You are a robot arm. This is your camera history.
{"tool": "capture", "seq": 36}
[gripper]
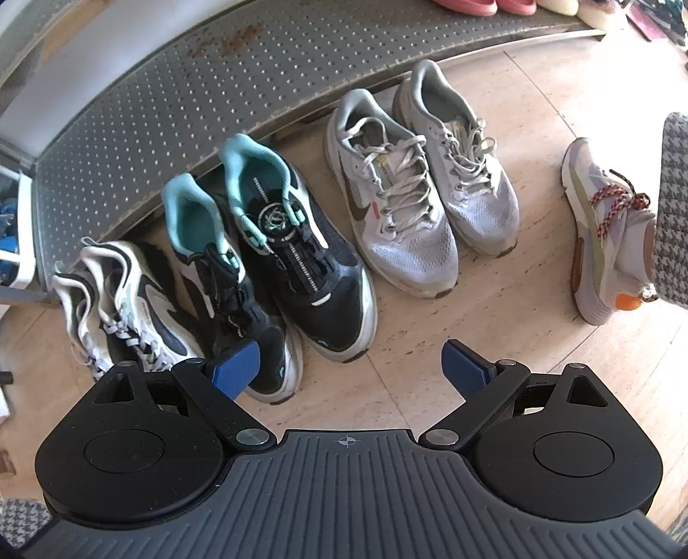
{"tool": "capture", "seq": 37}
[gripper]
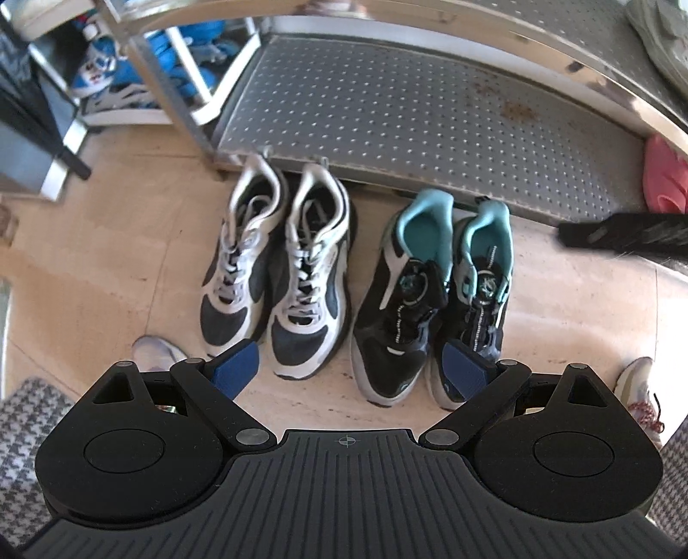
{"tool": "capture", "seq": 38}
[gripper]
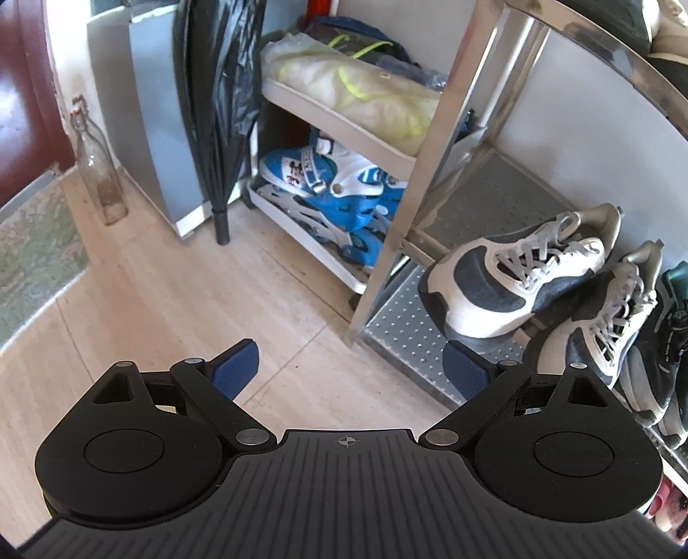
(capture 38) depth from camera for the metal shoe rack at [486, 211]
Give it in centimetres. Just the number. 38.8
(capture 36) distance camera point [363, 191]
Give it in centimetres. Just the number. 33.3
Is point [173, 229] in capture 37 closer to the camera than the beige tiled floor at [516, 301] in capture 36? no
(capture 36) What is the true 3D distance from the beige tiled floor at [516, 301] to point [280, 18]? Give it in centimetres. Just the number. 54.0
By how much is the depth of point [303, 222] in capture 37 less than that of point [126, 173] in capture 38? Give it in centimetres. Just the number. 32.9
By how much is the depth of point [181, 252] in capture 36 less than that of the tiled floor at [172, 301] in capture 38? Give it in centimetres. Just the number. 26.5
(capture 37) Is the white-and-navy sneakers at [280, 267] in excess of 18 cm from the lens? yes
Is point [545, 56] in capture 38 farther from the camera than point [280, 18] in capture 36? no
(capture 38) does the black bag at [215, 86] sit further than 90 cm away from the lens no
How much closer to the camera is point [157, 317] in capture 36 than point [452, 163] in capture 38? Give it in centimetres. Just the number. 8.3
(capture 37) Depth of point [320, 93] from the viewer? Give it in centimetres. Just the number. 45.1
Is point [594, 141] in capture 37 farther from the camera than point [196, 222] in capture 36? yes
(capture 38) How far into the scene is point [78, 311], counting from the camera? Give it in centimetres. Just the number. 50.7
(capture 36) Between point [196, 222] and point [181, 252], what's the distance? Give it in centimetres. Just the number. 3.6
